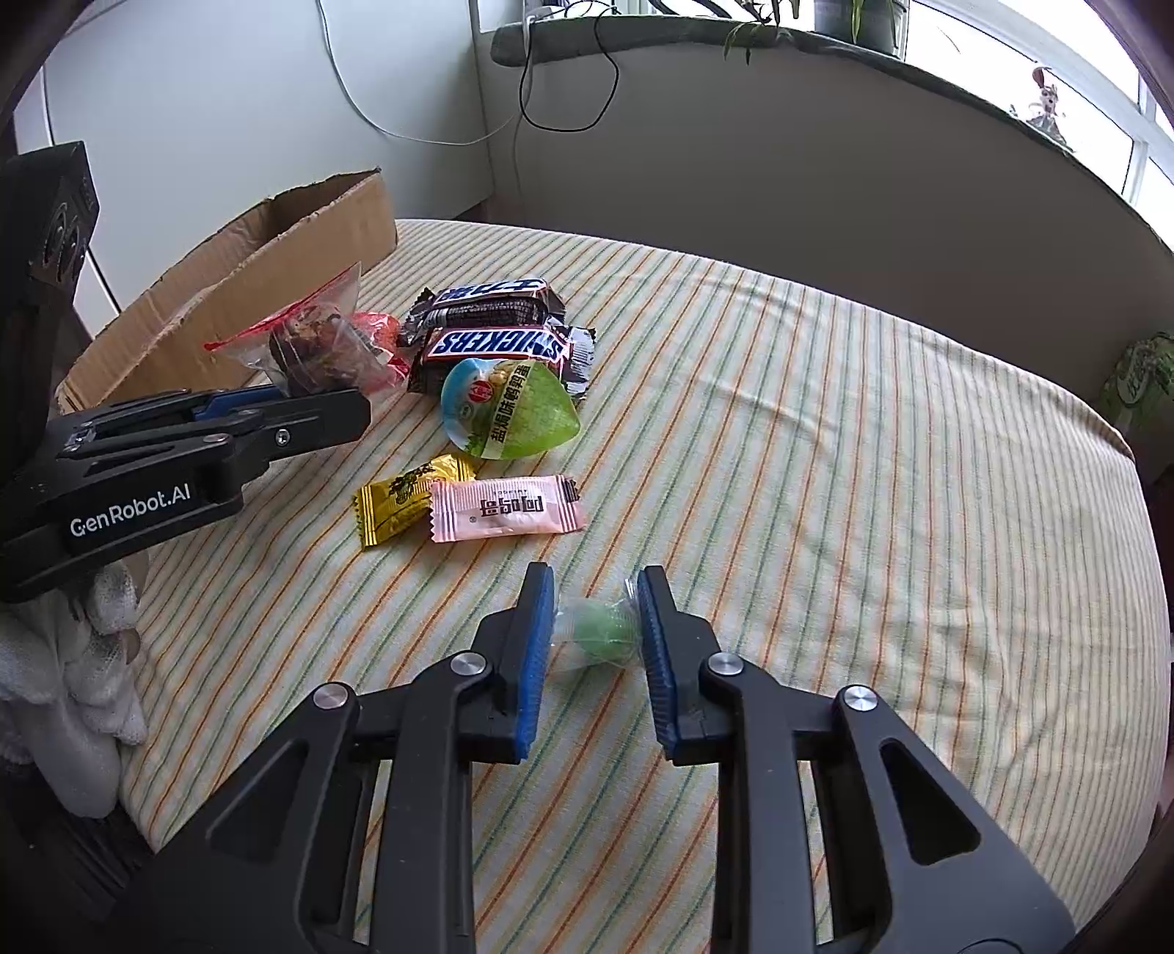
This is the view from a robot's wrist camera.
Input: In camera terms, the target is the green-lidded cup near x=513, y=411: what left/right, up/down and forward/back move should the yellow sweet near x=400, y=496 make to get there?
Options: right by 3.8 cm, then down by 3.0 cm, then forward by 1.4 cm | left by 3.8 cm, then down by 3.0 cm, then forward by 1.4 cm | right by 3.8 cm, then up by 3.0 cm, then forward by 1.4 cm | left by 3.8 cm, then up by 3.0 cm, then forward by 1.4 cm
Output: right by 3.8 cm, then up by 3.0 cm, then forward by 1.4 cm
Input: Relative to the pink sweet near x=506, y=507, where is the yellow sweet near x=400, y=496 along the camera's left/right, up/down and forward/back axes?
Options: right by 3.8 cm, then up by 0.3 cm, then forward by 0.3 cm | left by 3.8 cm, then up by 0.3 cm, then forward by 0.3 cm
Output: left by 3.8 cm, then up by 0.3 cm, then forward by 0.3 cm
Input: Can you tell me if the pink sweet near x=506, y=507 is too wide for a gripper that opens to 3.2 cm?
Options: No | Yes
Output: No
